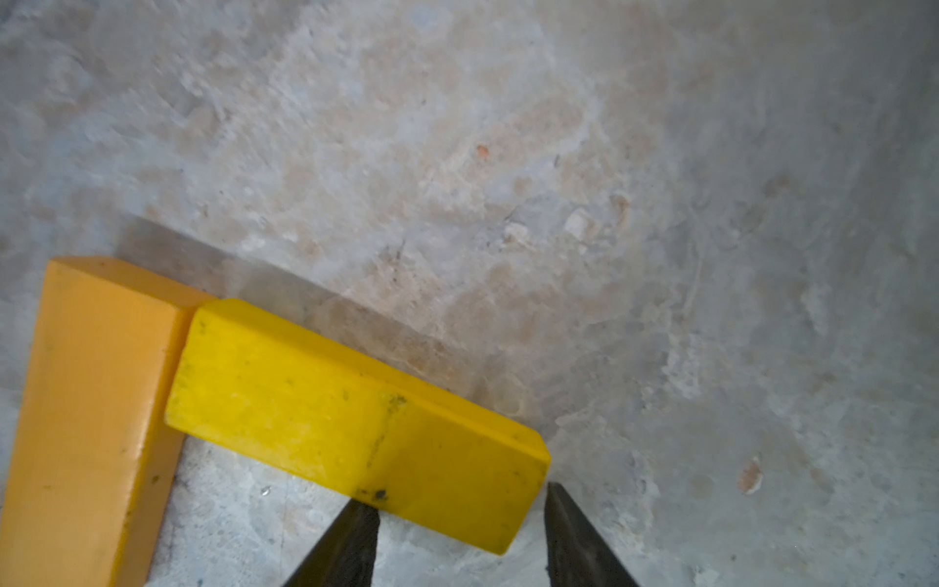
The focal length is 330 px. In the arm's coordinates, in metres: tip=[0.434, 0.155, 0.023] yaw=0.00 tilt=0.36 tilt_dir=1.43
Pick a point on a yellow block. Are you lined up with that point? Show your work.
Yellow block: at (355, 407)
Spot straight below the gripper: (457, 499)
Error right in the image ≈ -0.025 m
Error up in the image ≈ 0.031 m
Image right, in the arm's axes = (cos(yaw), sin(yaw)) = (cos(0.00), sin(0.00)) = (1.000, 0.000)
Image up, in the arm's axes = (-sin(yaw), cos(yaw)) = (0.000, 1.000)
Move = error right × image right + error up × image up = -0.025 × (1.000, 0.000) + 0.031 × (0.000, 1.000) = (-0.025, 0.031) m
Goal = tip + move = (0.434, 0.155) + (-0.025, 0.031) = (0.409, 0.186) m
Length of the move = √((-0.025)² + 0.031²) = 0.040 m
Lined up (within 0.02 m)? 0.040 ≥ 0.02, so no
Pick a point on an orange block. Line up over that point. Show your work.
Orange block: at (96, 407)
Spot straight below the gripper: (457, 499)
Error right in the image ≈ -0.087 m
Error up in the image ≈ 0.030 m
Image right, in the arm's axes = (cos(yaw), sin(yaw)) = (cos(0.00), sin(0.00)) = (1.000, 0.000)
Image up, in the arm's axes = (-sin(yaw), cos(yaw)) = (0.000, 1.000)
Move = error right × image right + error up × image up = -0.087 × (1.000, 0.000) + 0.030 × (0.000, 1.000) = (-0.087, 0.030) m
Goal = tip + move = (0.434, 0.155) + (-0.087, 0.030) = (0.347, 0.185) m
Length of the move = √((-0.087)² + 0.030²) = 0.092 m
Lined up already (within 0.02 m)? 0.092 ≥ 0.02, so no
